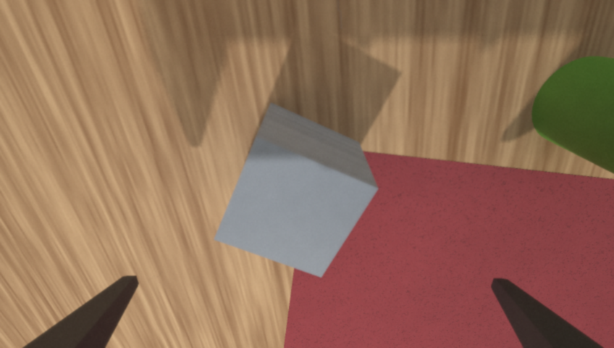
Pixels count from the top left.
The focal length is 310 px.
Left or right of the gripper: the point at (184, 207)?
Left.

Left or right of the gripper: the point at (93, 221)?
Left.

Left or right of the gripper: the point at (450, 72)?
Right.

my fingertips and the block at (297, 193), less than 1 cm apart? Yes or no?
No.

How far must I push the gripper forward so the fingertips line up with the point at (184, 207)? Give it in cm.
4.2 cm.

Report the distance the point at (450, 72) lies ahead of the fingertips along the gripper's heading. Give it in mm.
45 mm.

